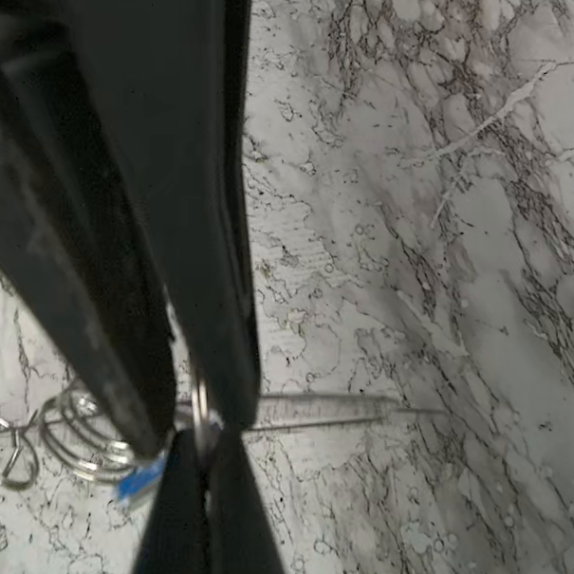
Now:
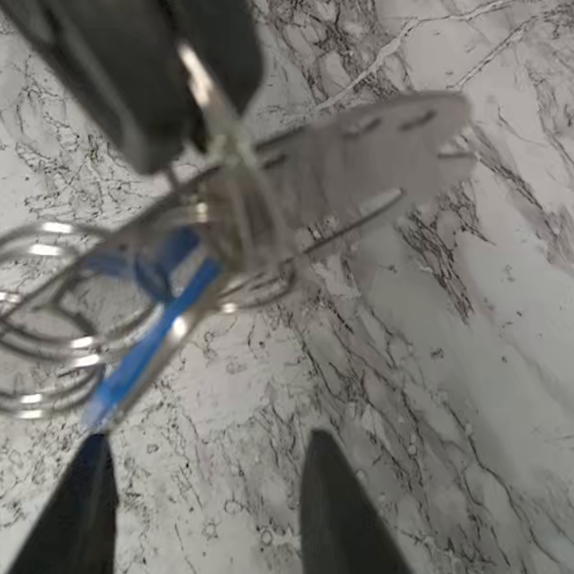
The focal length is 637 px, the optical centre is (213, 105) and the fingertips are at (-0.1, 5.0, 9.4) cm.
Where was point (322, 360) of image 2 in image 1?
[421, 415]
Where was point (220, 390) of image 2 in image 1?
[317, 432]
